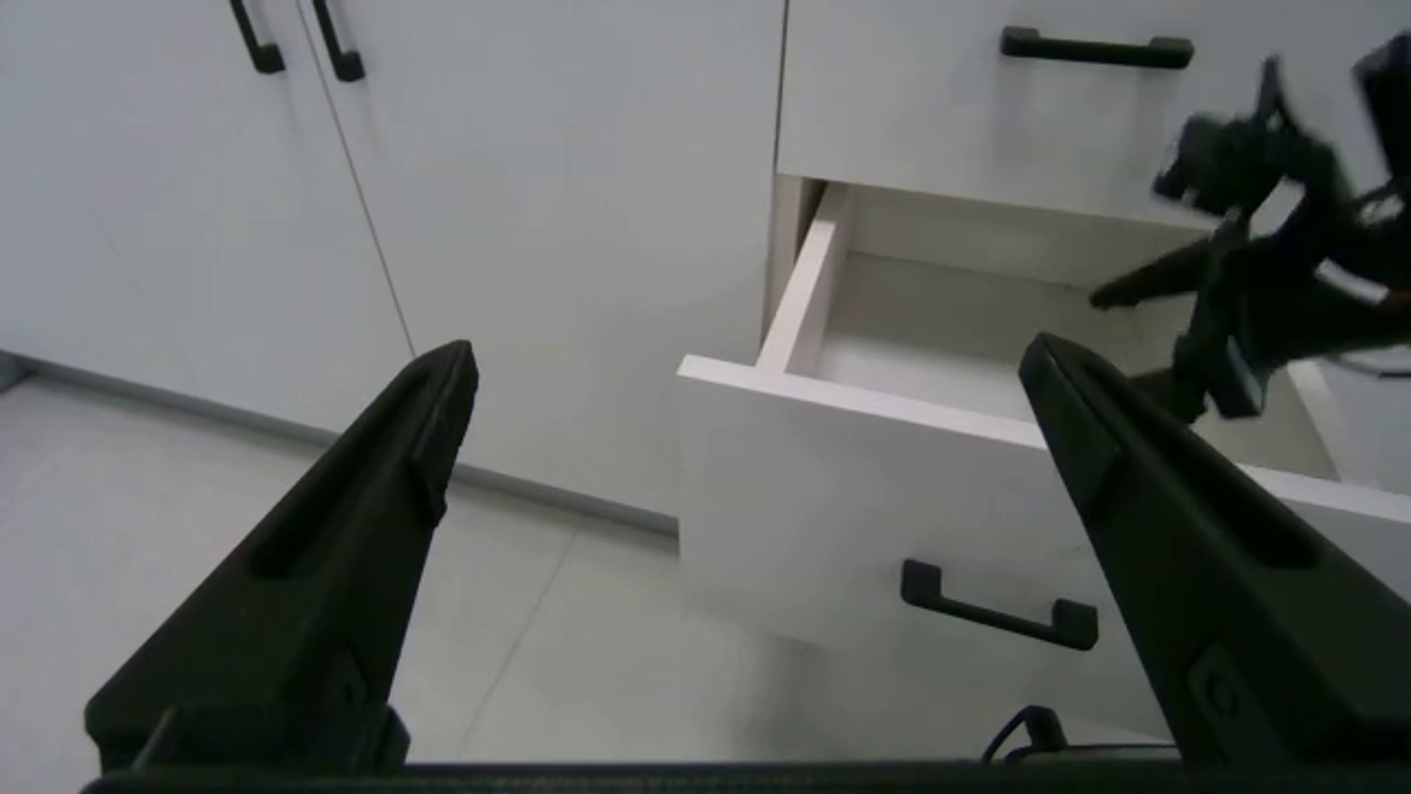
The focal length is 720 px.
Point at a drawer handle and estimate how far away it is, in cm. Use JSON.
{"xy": [1169, 54], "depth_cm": 40.3}
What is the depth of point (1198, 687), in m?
0.09
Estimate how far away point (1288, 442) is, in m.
0.42
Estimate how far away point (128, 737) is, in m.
0.06
